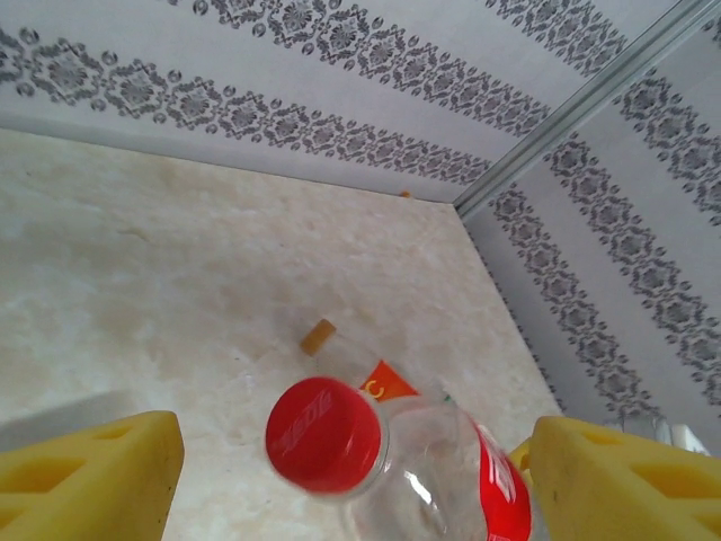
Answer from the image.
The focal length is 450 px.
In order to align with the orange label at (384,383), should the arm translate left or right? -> Right
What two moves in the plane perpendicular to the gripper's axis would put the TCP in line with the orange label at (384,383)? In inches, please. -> 1.1 inches to the right, 8.7 inches down
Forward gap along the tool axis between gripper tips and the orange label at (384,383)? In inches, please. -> 11.1 inches
